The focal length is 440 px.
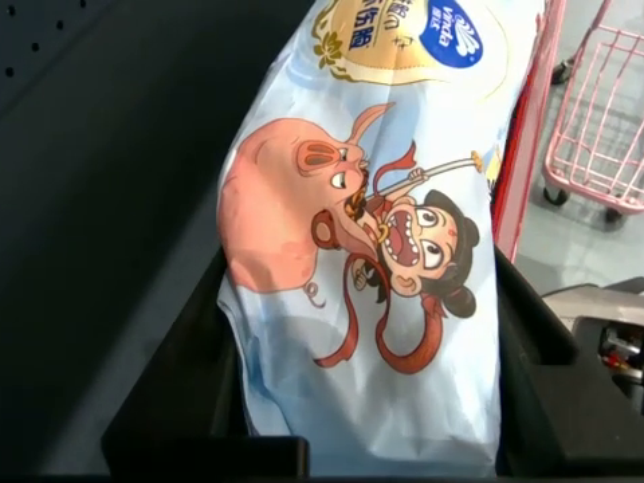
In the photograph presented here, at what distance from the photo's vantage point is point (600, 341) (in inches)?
34.59

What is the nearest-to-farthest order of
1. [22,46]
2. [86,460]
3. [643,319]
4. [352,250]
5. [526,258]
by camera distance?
[352,250], [86,460], [22,46], [643,319], [526,258]

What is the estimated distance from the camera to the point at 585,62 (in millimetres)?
1528

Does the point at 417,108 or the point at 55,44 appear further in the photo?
the point at 55,44

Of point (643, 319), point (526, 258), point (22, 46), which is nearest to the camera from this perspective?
point (22, 46)

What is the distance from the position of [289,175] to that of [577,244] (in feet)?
4.389

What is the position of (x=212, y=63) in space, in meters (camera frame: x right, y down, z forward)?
(-0.074, -0.120, 0.301)

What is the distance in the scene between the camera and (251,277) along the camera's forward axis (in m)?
0.088

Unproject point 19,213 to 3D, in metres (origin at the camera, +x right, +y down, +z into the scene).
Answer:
(-0.170, -0.015, 0.248)

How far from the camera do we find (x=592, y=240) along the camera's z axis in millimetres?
1230

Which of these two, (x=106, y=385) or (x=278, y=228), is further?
(x=106, y=385)

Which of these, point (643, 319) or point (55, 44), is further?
point (643, 319)

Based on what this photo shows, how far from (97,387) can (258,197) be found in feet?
0.523

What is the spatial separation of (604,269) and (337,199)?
1339 millimetres

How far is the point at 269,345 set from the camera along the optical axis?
83 millimetres

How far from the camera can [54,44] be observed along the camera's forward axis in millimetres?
292

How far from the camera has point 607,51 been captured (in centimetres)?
156.3

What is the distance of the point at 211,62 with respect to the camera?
30.1cm

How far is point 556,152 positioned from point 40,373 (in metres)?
1.462

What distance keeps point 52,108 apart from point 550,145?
4.398 feet

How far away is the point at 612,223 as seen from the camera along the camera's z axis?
1.251 m

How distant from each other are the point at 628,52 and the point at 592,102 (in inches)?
11.84

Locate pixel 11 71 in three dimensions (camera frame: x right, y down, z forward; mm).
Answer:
(-193, -105, 275)
